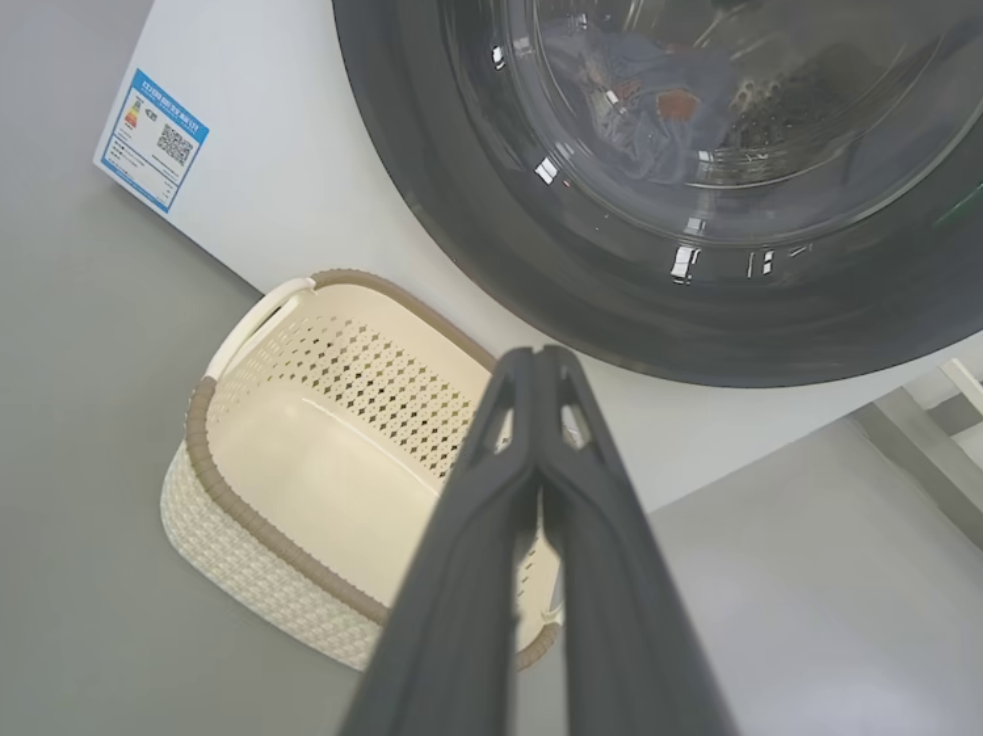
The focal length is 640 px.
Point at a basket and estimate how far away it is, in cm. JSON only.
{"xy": [331, 406], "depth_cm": 59.3}
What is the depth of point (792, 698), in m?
0.808
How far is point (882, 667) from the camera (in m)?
1.010
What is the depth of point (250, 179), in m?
0.518
